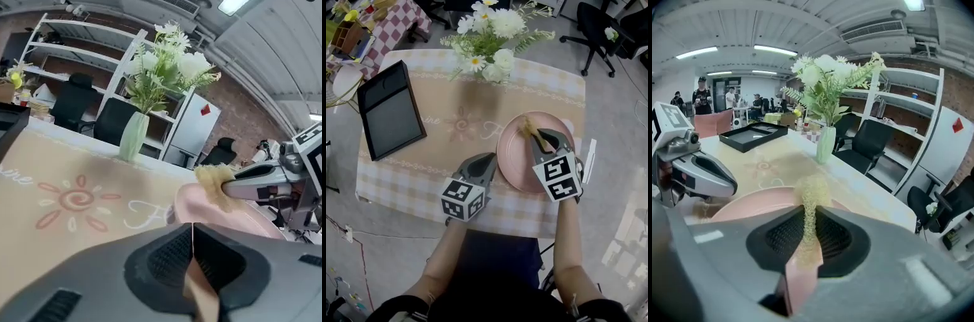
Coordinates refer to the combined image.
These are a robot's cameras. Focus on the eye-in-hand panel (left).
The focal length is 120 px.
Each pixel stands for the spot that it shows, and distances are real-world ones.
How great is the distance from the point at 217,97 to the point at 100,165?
8.651ft

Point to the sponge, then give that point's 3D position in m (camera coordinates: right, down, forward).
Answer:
(211, 177), at (0.085, 0.029, 0.188)

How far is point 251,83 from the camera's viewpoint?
5.811ft

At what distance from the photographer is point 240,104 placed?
219.7cm

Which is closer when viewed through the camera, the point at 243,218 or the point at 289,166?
the point at 289,166

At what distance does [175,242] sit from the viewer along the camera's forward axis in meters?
0.076

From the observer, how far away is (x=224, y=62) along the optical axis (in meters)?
1.667

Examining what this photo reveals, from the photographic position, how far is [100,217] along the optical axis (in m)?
0.135

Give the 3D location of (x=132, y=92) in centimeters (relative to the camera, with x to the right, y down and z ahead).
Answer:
(-6.5, -14.5, 24.1)

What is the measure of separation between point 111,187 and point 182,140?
1.635m

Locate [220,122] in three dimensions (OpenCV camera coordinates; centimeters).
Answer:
(125.5, -86.8, 231.4)

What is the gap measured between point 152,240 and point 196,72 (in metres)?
0.235

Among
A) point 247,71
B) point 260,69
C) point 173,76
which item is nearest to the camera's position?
point 173,76

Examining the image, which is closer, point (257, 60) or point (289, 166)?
point (289, 166)

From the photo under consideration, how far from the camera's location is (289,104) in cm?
170.2

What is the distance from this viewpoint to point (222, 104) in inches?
86.06

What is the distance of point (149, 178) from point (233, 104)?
2.819 metres

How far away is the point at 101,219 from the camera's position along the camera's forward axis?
134 millimetres
